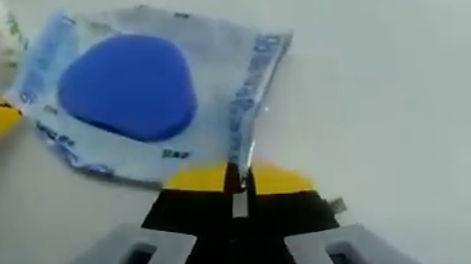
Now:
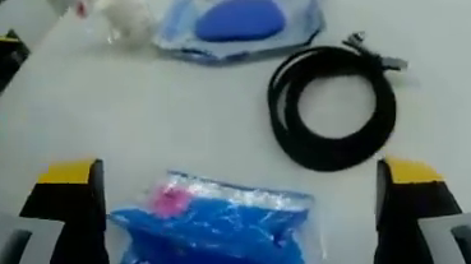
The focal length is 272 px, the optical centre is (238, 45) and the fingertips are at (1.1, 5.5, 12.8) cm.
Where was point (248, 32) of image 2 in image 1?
[129, 121]
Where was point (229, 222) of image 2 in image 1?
out of view
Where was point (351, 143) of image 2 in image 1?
out of view
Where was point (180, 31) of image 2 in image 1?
[47, 83]
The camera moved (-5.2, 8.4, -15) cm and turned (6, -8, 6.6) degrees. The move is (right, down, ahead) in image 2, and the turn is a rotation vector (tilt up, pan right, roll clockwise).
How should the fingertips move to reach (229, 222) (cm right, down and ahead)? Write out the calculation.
In image 1: out of view, so can't triangulate
Depth ~ 15.5 cm
Right of the camera ~ -0.6 cm
Down from the camera ~ 12.0 cm
From the fingertips = (right, down, depth) - fingertips = (-0.6, 12.0, 15.5) - (1.1, 5.5, 12.8) = (-1.7, 6.5, 2.7) cm
Between the fingers? no
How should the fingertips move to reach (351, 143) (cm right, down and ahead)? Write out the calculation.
In image 1: out of view, so can't triangulate
Depth ~ 17.3 cm
Right of the camera ~ 8.1 cm
Down from the camera ~ 7.0 cm
From the fingertips = (right, down, depth) - fingertips = (8.1, 7.0, 17.3) - (1.1, 5.5, 12.8) = (7.0, 1.5, 4.5) cm
Between the fingers? no
